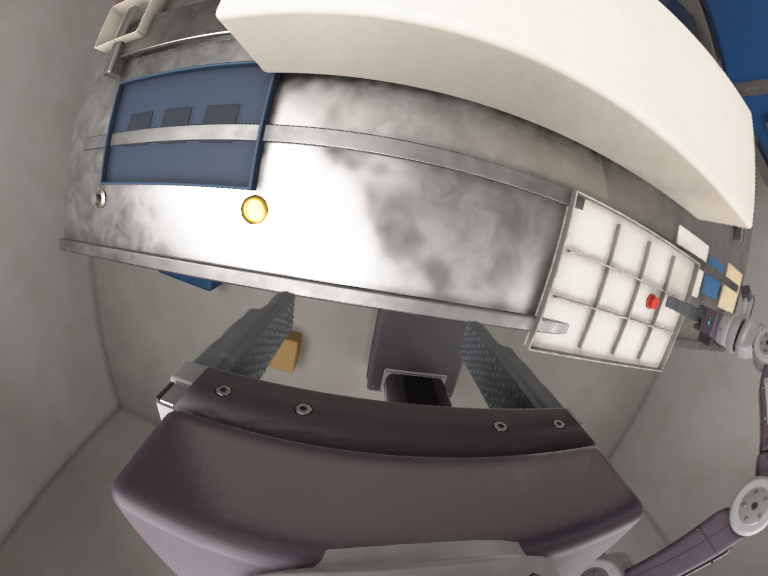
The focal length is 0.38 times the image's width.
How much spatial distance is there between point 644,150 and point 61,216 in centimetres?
234.4

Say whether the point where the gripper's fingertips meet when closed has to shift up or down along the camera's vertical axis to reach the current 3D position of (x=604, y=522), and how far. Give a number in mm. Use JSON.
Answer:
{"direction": "down", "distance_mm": 24}

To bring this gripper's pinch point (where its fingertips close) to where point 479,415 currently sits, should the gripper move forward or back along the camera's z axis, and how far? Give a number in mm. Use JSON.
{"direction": "back", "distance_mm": 113}

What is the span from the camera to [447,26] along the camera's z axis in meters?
0.194

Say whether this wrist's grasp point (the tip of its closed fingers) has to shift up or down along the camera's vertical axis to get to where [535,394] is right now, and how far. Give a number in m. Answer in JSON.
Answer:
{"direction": "down", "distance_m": 0.020}

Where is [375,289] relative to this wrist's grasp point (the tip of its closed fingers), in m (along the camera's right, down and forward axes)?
(-0.011, -0.021, 0.288)

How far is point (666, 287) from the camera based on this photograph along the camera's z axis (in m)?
0.451

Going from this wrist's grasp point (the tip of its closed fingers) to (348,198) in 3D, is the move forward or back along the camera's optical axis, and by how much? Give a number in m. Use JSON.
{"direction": "forward", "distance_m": 0.247}

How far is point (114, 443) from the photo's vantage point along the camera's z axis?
1.218 m

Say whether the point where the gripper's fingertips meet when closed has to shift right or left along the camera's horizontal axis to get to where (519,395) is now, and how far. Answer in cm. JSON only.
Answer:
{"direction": "right", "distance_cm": 5.9}

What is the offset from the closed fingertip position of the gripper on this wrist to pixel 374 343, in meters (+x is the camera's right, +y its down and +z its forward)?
(-0.037, 0.205, 1.010)

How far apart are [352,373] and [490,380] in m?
1.411

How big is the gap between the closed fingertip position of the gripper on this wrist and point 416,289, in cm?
29.6

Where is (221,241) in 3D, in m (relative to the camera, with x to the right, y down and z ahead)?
(-0.275, -0.079, 0.440)

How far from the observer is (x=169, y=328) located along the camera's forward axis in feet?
4.511

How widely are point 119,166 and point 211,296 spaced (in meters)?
1.064

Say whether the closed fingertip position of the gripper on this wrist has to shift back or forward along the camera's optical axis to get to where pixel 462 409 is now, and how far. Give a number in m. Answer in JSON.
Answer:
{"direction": "back", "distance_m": 0.111}

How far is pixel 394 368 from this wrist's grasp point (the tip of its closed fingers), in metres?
1.063

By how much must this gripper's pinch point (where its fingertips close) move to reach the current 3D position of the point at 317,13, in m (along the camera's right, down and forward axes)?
(-0.062, -0.289, 0.006)

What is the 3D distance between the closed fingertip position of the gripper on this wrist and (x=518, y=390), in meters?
0.097
